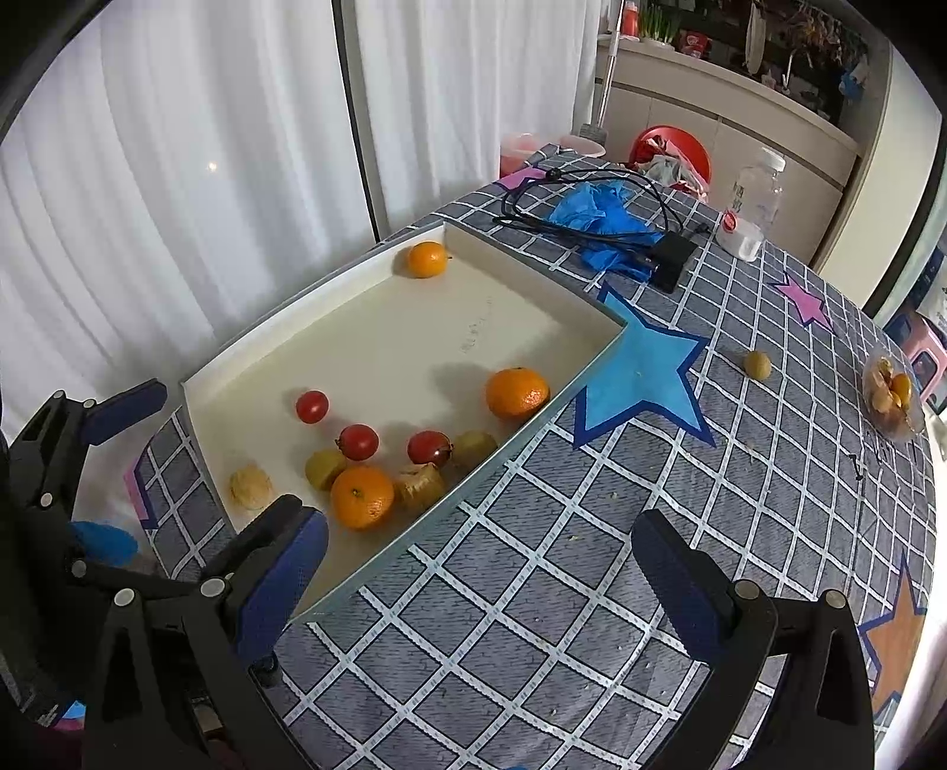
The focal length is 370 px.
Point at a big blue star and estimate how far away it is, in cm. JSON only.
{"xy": [646, 375], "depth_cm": 25.8}
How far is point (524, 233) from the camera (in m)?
0.366
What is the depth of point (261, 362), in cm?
26.7
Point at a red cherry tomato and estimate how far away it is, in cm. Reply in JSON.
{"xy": [356, 442], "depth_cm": 20.7}
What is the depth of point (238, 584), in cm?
6.0
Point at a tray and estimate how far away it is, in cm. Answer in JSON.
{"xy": [402, 354], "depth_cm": 26.8}
